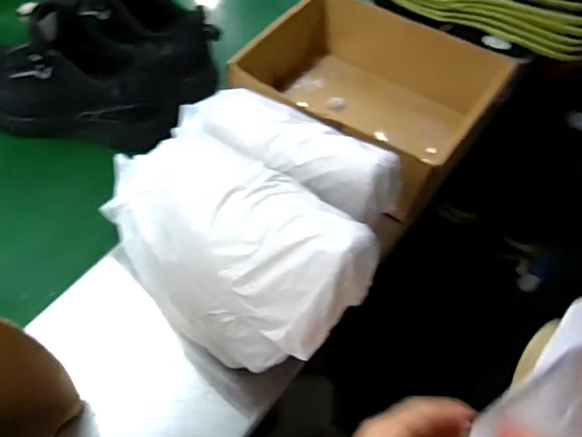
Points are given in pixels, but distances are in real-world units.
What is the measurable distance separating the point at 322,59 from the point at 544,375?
1.735ft

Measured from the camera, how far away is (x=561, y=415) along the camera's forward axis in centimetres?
35.4

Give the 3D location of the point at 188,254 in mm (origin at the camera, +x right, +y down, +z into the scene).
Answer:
(-86, 30, 402)

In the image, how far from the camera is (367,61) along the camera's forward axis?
2.426 feet

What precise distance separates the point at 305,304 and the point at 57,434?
25.6 cm

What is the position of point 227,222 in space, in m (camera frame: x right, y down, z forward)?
(-0.052, 0.003, 0.393)

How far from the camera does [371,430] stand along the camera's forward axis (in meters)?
0.36

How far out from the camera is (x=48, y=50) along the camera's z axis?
56.9 cm

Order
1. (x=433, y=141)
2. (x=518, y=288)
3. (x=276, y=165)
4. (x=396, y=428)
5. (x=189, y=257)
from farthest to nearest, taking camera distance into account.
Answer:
1. (x=518, y=288)
2. (x=433, y=141)
3. (x=276, y=165)
4. (x=189, y=257)
5. (x=396, y=428)

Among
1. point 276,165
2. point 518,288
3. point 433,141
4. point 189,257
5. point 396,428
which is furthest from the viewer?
point 518,288

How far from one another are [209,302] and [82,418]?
0.17 meters

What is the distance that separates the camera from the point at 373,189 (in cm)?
44.2

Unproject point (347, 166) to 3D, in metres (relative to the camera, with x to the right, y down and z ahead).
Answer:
(0.043, -0.044, 0.442)

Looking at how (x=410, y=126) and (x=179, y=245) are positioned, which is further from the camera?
(x=410, y=126)

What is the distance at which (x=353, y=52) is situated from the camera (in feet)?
2.43

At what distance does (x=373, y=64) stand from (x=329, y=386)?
624mm

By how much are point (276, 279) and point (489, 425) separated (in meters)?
0.17

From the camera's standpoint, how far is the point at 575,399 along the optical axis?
35.6 cm

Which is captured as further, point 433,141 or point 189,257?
point 433,141

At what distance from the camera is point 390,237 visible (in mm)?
613

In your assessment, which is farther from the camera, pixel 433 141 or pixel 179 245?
pixel 433 141

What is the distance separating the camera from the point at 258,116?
0.51 metres

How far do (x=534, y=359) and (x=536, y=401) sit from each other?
0.087 feet
